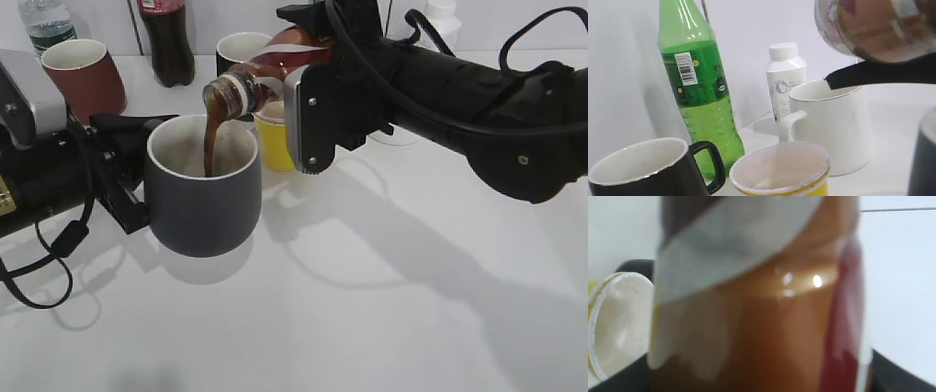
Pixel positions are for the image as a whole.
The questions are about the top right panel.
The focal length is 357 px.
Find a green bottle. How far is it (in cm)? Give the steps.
Location: (698, 81)
Endpoints: (670, 84), (723, 70)
Apparent span = sqrt((723 - 670)**2 + (84 - 70)**2) = 55 px
True span ~ 6.0 cm
Depth = focal length * true span / apparent span = 357 * 6.0 / 55 = 38.9 cm
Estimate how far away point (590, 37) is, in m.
0.397
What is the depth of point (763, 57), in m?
0.618
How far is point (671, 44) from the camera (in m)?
0.376
